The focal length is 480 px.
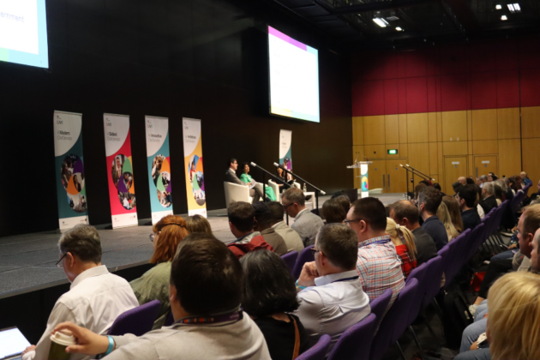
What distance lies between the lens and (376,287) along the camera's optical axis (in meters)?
2.49

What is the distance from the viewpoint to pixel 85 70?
7.31 metres

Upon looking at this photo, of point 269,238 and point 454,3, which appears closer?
point 269,238

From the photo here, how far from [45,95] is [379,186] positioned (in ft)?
42.6

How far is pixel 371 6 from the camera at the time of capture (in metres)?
12.2

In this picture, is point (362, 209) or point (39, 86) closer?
point (362, 209)

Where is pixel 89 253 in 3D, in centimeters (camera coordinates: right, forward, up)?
(-78, 206, -32)

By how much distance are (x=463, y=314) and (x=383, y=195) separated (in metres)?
12.1

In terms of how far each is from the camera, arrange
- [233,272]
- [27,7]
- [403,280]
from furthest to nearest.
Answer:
1. [27,7]
2. [403,280]
3. [233,272]

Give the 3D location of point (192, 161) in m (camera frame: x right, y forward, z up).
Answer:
(-1.36, 8.34, 0.32)

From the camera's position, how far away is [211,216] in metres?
9.21

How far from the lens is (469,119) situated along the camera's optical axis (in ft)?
54.3

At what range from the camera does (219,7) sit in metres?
10.5

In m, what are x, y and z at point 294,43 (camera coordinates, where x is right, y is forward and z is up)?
(0.65, 12.77, 3.66)

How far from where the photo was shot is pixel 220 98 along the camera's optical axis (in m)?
10.5

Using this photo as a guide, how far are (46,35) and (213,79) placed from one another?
4.60 meters

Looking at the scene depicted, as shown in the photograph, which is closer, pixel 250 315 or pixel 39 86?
pixel 250 315

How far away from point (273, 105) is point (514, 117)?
936cm

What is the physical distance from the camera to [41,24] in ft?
19.5

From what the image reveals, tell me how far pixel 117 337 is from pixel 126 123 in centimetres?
596

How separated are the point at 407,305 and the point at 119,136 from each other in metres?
5.47

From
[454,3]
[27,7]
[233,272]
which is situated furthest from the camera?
[454,3]

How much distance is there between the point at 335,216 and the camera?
4.14 metres
